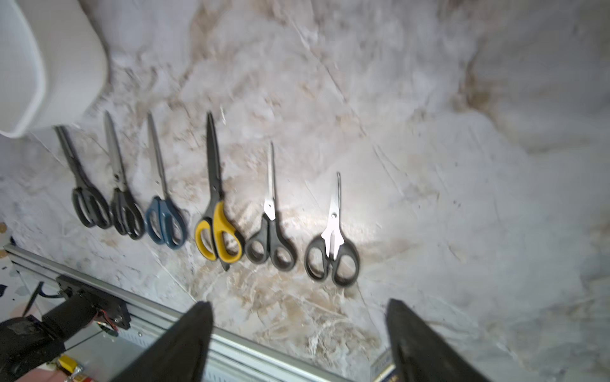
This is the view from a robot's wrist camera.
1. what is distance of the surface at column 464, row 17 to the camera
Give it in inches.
about 5.5 inches
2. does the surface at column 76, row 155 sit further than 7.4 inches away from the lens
yep
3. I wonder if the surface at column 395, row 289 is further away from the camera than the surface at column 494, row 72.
yep
